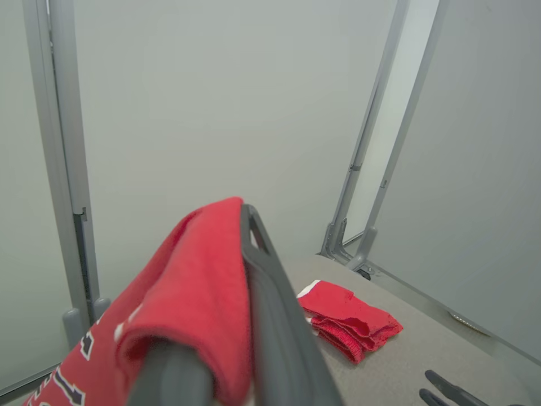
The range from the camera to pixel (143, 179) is 595 millimetres.
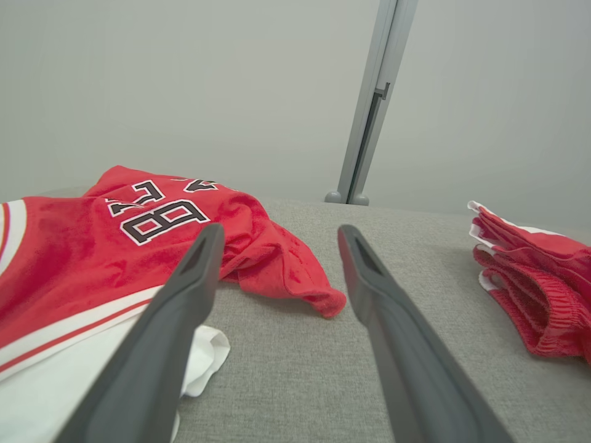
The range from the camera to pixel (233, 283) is 261 millimetres.
